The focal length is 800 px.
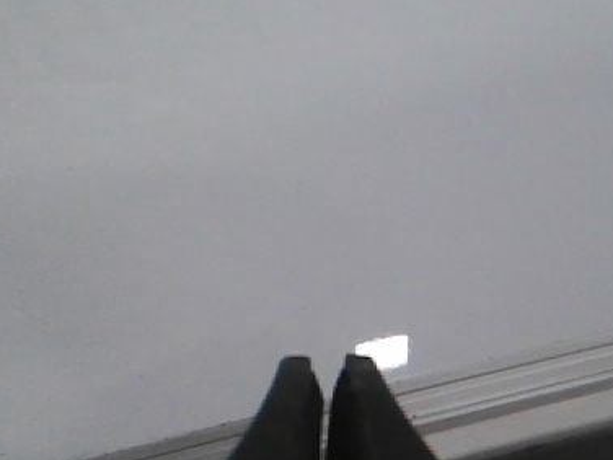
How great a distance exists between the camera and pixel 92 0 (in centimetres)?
19.5

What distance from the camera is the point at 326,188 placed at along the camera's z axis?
0.644 ft

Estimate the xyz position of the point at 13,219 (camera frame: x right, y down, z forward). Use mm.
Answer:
(-67, -3, 188)

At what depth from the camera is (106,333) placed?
18.5 cm

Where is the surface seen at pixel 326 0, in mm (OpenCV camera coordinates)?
(5, -59, 203)

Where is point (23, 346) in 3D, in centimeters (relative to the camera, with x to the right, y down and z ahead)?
(-6.3, 2.6, 18.4)

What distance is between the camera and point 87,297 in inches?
7.34

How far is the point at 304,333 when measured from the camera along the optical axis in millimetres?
185

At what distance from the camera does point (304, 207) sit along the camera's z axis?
19.5 centimetres

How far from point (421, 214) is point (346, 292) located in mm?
28

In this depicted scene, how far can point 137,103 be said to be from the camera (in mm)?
194

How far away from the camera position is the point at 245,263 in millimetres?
187

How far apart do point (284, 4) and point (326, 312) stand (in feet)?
0.26

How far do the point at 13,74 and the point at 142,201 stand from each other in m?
0.04

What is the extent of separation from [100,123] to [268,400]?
0.11 m

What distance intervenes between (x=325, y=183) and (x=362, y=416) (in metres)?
0.11

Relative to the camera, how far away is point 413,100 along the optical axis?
203 millimetres

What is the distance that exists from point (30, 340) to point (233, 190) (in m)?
0.06
